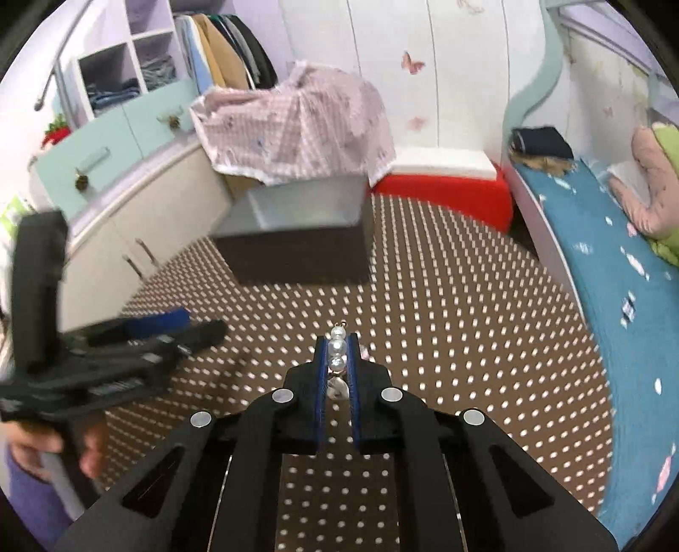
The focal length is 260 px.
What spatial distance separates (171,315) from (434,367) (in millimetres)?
215

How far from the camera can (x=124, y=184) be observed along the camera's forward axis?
2.091ft

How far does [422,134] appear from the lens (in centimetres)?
124.2

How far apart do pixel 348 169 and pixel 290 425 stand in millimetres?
971

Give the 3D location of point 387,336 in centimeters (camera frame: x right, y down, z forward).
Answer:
(4.1, 4.1, 20.0)

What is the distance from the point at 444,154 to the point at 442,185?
0.25m

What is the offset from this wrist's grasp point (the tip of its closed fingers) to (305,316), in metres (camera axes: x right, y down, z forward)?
(-0.027, -0.007, 0.103)

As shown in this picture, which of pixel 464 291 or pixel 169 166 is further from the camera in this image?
pixel 169 166

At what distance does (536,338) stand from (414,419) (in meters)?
0.17

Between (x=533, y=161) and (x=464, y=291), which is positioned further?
(x=533, y=161)

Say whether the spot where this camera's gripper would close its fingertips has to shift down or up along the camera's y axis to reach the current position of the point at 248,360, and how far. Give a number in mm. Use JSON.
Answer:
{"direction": "down", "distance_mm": 29}

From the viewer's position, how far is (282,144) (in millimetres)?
716

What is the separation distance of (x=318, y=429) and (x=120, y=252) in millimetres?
834

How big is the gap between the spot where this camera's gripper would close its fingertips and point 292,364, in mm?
81

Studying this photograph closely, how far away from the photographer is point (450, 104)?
105.6 cm

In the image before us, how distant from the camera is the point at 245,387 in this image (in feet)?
0.62

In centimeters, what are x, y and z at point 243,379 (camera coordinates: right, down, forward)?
(-7.4, 7.8, 19.5)

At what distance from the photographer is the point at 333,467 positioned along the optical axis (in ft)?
0.45

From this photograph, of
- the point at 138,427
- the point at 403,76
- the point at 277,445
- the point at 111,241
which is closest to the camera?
the point at 277,445

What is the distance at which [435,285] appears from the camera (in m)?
0.22

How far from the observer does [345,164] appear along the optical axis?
2.916 ft

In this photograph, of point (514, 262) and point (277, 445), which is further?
point (514, 262)

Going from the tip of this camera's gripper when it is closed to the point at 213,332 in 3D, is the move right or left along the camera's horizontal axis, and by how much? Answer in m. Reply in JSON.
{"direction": "left", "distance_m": 0.081}

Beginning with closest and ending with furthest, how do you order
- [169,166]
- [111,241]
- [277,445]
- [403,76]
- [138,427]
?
[277,445], [138,427], [111,241], [169,166], [403,76]

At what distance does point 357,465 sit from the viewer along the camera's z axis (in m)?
0.14

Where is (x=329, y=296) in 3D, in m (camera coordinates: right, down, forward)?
(-0.005, 0.012, 0.239)

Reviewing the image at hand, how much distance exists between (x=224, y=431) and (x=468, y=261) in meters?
0.24
